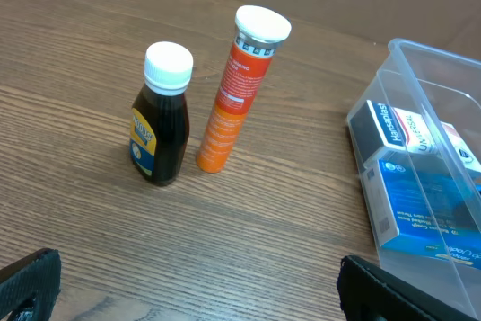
**What lateral offset do the fingertips have to make up to be aligned with the white cap at pixel (168, 66) (centimetres)?**
Left 1.7cm.

**Is the target, the container at pixel (427, 221), left or right of where the fingers are?**
Right.

**What lateral offset do the fingertips have to make up to be aligned with the dark bottle at pixel (160, 120) (centimetres)?**
Left 2.5cm.

**Along the gripper's pointing direction, would the white cap at pixel (168, 66) lie beyond a 14cm advance? (yes/no)**
No.

**Tell me how much farther the gripper must advance to line up with the dark bottle at pixel (160, 120). Give it in centimetres.**
12.0cm.

